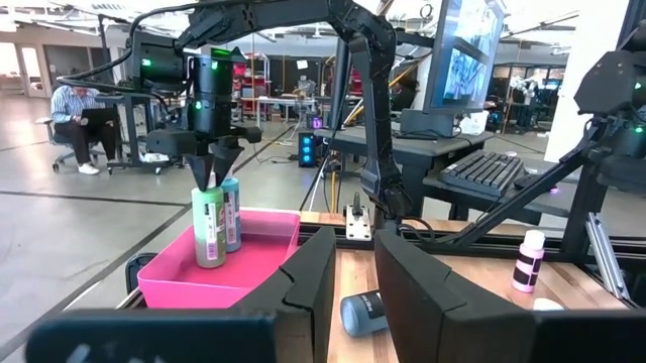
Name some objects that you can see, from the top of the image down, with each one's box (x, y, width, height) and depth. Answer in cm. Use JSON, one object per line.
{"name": "computer monitor", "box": [401, 0, 104, 137], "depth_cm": 91.7}
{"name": "office chair", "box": [35, 117, 70, 55], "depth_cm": 353.9}
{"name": "black keyboard", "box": [439, 150, 85, 47], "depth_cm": 91.5}
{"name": "black computer mouse", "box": [514, 174, 42, 19], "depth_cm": 85.1}
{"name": "pink plastic bin", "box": [138, 209, 162, 100], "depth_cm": 50.7}
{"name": "white and pink bottle", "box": [512, 230, 33, 62], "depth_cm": 52.6}
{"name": "white bottle cap", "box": [523, 230, 22, 20], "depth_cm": 51.5}
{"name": "blue bottle", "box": [340, 290, 48, 47], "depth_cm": 41.3}

